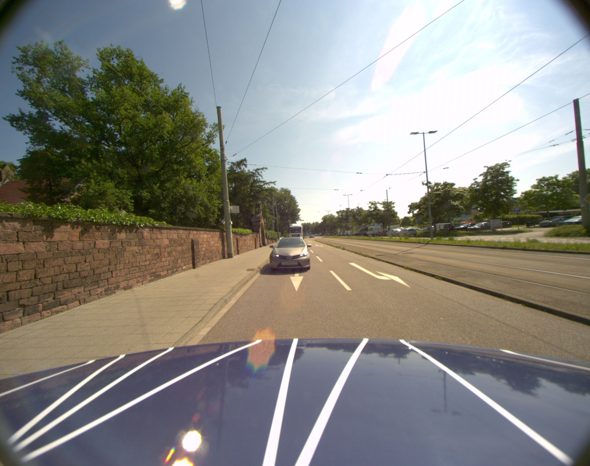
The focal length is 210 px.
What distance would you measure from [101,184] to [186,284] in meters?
11.9

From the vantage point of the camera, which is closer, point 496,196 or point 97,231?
point 97,231

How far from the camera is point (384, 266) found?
10023 millimetres

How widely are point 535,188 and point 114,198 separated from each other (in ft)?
209

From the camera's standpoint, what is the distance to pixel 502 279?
619 cm

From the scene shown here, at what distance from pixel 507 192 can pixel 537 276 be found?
100 feet

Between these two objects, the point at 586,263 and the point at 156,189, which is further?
the point at 156,189

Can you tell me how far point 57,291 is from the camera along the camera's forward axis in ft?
14.3

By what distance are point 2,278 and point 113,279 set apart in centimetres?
212

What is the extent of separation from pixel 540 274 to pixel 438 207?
3095 centimetres

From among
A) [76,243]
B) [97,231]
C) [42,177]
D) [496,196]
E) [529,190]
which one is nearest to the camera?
[76,243]

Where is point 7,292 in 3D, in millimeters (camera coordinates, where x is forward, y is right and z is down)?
(3605, -5024, 999)

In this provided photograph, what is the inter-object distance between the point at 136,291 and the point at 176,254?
2.42 m

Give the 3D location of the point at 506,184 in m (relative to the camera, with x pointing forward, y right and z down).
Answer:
(28.12, 28.60, -6.88)

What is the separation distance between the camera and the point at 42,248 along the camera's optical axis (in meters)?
4.12

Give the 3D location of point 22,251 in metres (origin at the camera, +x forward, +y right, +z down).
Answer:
(3.84, -5.06, 0.30)

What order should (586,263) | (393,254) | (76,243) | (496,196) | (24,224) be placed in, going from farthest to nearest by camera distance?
1. (496,196)
2. (393,254)
3. (586,263)
4. (76,243)
5. (24,224)

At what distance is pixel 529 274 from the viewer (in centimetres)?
649

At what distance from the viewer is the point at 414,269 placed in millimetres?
8379

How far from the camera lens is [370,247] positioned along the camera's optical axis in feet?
65.2

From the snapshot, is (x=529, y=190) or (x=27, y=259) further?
(x=529, y=190)

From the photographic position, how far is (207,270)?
10.1 m

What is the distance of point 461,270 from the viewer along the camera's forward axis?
7.85 meters
